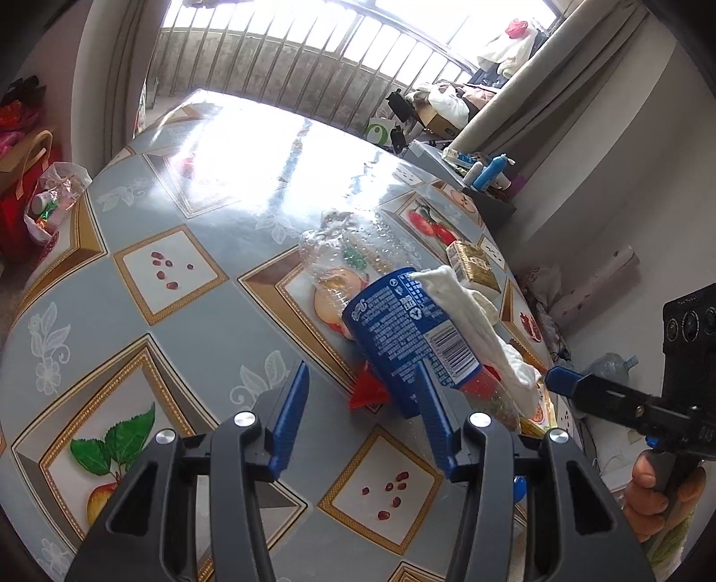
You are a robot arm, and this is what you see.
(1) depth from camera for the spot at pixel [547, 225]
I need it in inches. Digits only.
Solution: 45.1
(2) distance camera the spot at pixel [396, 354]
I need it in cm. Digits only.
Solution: 14.7
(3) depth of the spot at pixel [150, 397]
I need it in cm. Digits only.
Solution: 11.0
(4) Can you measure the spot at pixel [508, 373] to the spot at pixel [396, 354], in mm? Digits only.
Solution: 80
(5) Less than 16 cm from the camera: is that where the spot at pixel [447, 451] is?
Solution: yes
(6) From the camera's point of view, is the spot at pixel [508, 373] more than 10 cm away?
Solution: yes
